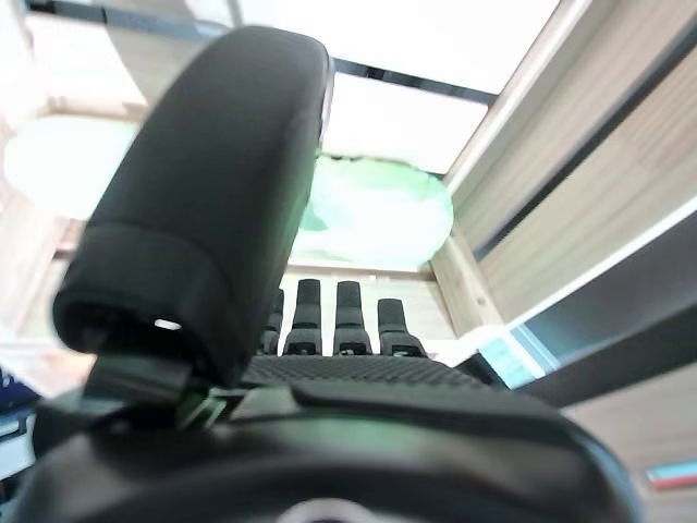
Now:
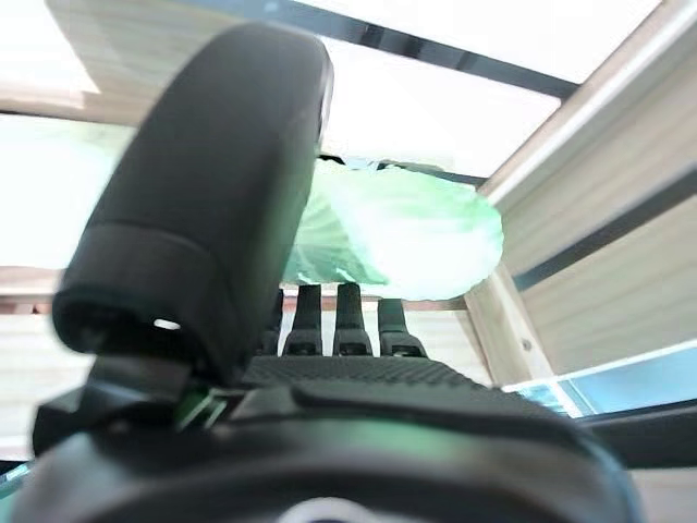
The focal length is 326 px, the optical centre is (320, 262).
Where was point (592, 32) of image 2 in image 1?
[497, 57]
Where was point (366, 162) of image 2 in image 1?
[347, 156]
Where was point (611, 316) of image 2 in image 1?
[539, 267]
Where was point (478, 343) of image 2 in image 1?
[446, 306]
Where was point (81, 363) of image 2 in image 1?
hidden
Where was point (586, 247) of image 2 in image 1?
[519, 218]
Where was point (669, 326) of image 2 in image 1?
[576, 266]
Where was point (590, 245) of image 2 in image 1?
[522, 215]
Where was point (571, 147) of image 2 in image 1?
[502, 143]
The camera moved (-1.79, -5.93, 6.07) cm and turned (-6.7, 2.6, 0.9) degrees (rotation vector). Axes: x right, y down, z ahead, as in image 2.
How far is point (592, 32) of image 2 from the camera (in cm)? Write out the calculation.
Same point in image 1: (497, 57)
Lens distortion: small
Corrected for the turn = (497, 57) rotated by (6.7, -2.6, -0.9) degrees = (489, 2)
Parallax in x = 489 - 592 = -103 px
Pixels from centre = 489 - 320 = 169 px
Depth = (focal length * move right - pixels from centre * move ahead) / parallax = (326 * (-1.79) - 169 * 6.07) / (-103) = (-583.54 - 1025.83) / (-103) = -1609.37 / (-103) = 15.6 cm
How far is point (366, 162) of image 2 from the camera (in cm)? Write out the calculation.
Same point in image 1: (347, 156)
Lens distortion: small
Corrected for the turn = (347, 156) rotated by (6.7, -2.6, -0.9) degrees = (331, 112)
Parallax in y = 112 - 162 = -50 px
Pixels from centre = 112 - 262 = -150 px
Depth = (focal length * move down - pixels from centre * move ahead) / parallax = (326 * (-5.93) - (-150) * 6.07) / (-50) = (-1933.18 - (-910.5)) / (-50) = -1022.68 / (-50) = 20.5 cm
